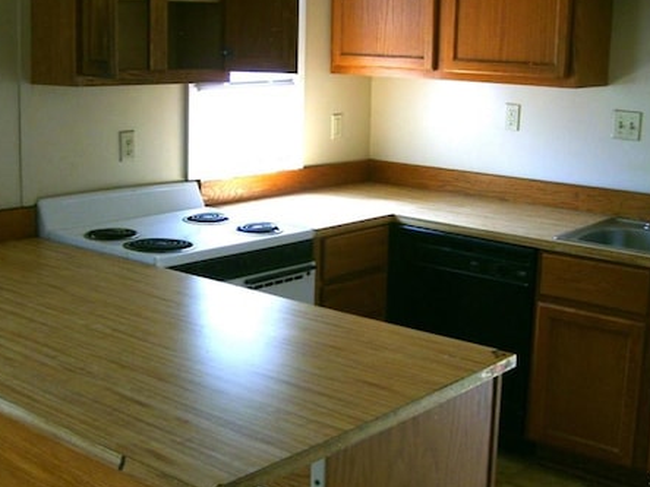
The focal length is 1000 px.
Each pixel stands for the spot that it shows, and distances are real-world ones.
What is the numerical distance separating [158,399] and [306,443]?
0.34m

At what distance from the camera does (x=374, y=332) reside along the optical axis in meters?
2.31

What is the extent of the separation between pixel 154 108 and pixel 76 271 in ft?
3.21

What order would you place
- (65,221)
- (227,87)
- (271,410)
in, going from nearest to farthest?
(271,410) < (65,221) < (227,87)

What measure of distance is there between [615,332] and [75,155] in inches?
74.9

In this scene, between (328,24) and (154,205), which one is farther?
(328,24)

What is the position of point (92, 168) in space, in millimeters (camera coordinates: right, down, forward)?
(-809, -260, 3439)

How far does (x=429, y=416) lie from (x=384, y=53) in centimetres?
234

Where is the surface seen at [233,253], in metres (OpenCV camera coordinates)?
(-0.29, 0.03, 3.16)

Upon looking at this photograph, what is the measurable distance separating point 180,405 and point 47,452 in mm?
700

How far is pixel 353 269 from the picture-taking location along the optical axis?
3.71 m

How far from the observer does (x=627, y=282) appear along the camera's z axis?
10.7 feet

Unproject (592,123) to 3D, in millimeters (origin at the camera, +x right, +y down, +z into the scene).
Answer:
(1034, -466, 3919)

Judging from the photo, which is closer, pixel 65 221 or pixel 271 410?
pixel 271 410

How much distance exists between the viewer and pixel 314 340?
2232 millimetres

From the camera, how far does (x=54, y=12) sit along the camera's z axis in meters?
3.05

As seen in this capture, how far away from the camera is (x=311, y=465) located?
5.79 feet

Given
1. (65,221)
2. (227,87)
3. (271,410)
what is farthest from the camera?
(227,87)

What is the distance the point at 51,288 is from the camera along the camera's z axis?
2622 millimetres

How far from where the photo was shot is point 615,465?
11.3 ft

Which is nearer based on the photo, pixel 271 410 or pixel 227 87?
pixel 271 410

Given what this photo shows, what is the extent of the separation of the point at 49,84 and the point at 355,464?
184 cm

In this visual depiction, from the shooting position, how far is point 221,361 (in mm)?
2070
